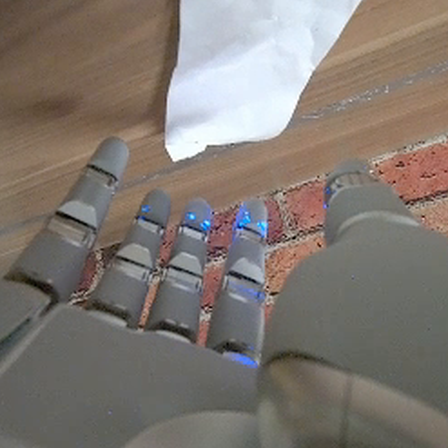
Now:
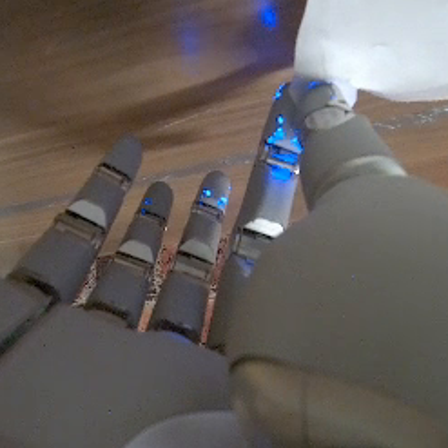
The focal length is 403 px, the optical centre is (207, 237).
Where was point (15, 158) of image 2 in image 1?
[45, 180]
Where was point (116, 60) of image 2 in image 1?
[117, 111]
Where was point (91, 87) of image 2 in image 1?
[101, 128]
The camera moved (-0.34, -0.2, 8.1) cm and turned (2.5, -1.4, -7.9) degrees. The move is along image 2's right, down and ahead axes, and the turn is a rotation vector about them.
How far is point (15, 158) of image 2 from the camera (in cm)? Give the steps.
Match in image 1: (45, 180)
Lens distortion: small, but non-square pixels can throw off triangulation
Estimated depth ≈ 20.6 cm
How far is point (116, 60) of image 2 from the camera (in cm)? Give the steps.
Match in image 1: (117, 111)
Lens distortion: small, but non-square pixels can throw off triangulation
Estimated depth ≈ 13.9 cm
